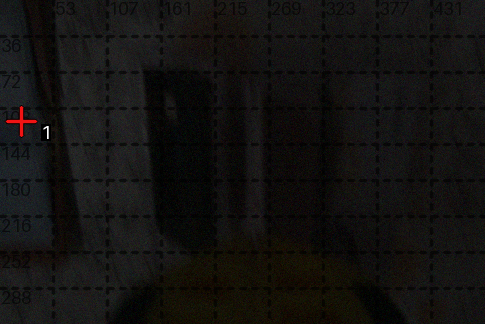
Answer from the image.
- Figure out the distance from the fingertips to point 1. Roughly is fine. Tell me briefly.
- The separation between the fingertips and point 1 measures 0.14 m.
